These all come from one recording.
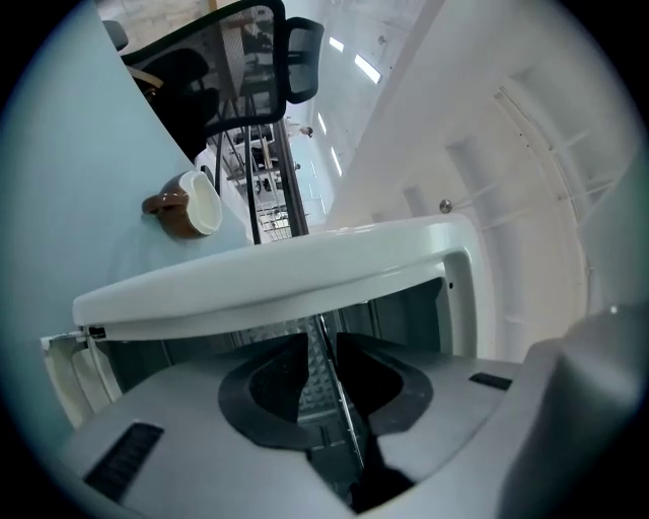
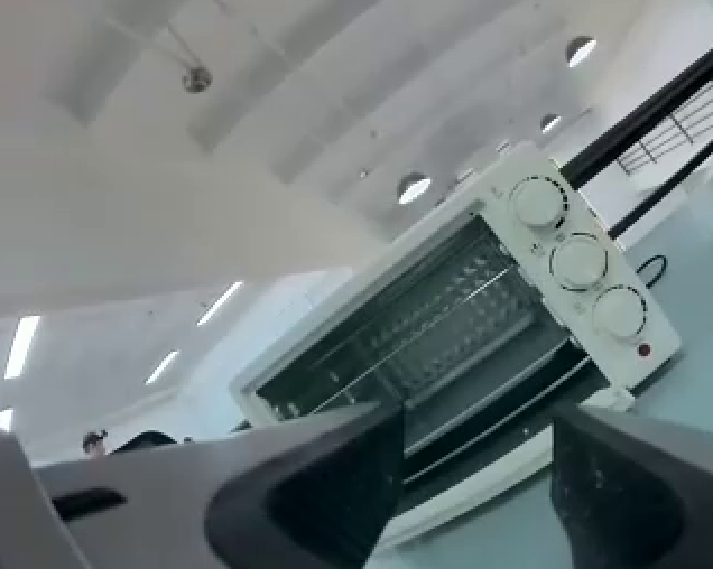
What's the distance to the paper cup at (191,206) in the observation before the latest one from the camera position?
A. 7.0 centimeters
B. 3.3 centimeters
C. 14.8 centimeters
C. 14.8 centimeters
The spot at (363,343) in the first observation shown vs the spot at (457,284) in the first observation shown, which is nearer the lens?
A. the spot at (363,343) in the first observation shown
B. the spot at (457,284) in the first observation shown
B. the spot at (457,284) in the first observation shown
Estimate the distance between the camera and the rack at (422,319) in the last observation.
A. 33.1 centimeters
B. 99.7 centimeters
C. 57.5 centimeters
C. 57.5 centimeters
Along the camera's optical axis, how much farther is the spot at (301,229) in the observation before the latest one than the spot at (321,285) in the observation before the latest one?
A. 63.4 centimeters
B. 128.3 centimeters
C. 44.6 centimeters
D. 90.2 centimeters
A. 63.4 centimeters
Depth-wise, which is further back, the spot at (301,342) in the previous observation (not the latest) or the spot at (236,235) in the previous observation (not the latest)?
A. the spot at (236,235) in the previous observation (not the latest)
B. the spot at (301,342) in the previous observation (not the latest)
A. the spot at (236,235) in the previous observation (not the latest)
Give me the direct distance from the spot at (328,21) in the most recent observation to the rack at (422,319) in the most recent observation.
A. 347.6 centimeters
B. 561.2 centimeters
A. 347.6 centimeters
